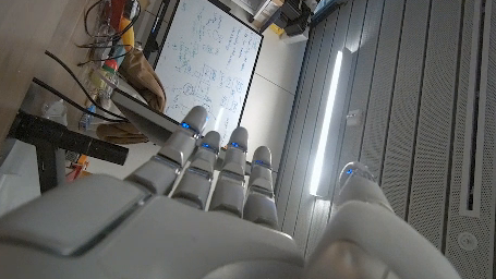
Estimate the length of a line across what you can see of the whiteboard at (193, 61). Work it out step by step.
Physical size: about 72.0 cm
Opposite edges: (161, 50), (249, 82)
Size in the image = sqrt((249 - 161)^2 + (82 - 50)^2) = 94 px
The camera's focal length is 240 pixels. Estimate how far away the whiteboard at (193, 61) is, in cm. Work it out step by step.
Depth = focal length * physical size / size in the image = 240 * 72.0 / 94 = 183.8 cm
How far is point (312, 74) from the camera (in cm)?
251.1
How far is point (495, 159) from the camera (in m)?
1.111
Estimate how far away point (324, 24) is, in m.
2.606
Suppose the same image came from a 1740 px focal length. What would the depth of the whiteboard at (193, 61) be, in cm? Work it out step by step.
Depth = focal length * physical size / size in the image = 1740 * 72.0 / 94 = 1332.8 cm
